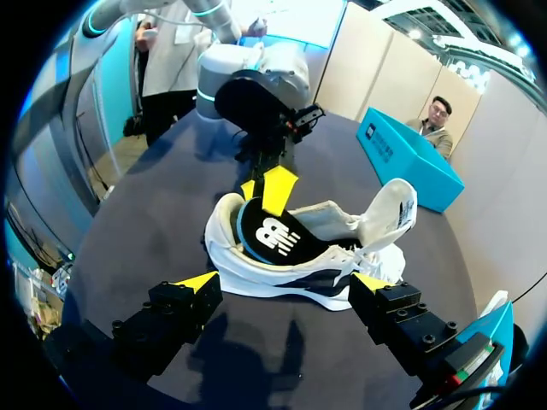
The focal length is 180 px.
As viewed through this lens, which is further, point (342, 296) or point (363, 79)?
point (363, 79)

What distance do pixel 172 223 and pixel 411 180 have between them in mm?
534

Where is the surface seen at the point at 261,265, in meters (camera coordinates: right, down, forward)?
(-0.021, 0.050, 0.157)

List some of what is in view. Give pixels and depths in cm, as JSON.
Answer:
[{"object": "shoe", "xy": [377, 218], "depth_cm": 17.8}]

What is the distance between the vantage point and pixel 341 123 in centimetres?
71.8

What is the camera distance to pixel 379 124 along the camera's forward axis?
0.491 m

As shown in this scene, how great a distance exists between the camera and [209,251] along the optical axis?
0.164 m

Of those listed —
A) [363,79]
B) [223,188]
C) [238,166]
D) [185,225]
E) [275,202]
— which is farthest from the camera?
[363,79]

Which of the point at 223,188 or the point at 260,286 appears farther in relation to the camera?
the point at 223,188

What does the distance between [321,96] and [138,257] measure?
2073mm

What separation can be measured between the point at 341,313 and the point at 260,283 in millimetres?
130

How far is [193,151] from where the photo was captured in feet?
1.207

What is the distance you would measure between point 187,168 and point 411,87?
2.544 m

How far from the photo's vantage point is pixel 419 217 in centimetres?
41.1

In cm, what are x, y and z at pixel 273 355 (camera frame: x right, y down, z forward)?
(-1.4, 17.5, 16.4)

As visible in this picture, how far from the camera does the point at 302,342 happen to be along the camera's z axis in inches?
7.15

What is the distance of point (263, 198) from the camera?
161 millimetres

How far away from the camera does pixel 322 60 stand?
4.296ft
